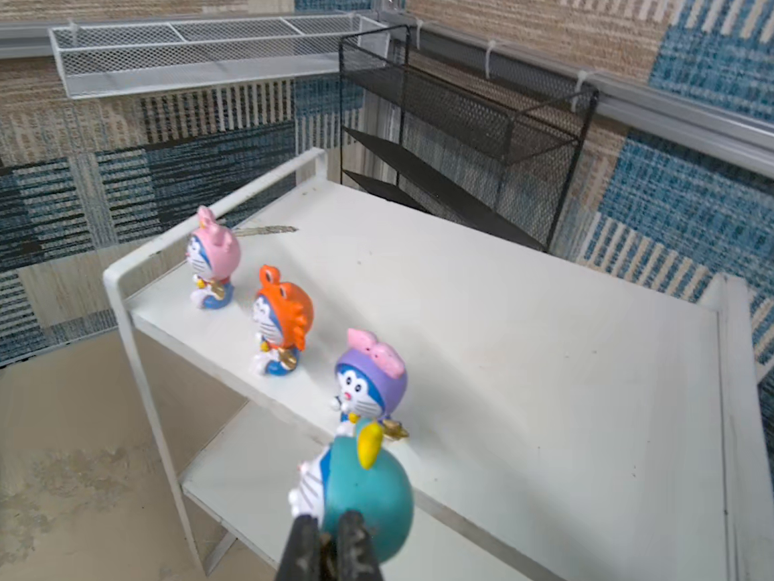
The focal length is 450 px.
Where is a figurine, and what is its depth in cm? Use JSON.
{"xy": [282, 305], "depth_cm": 19.7}
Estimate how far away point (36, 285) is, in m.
0.699
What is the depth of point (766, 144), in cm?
35.5
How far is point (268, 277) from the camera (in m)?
0.207
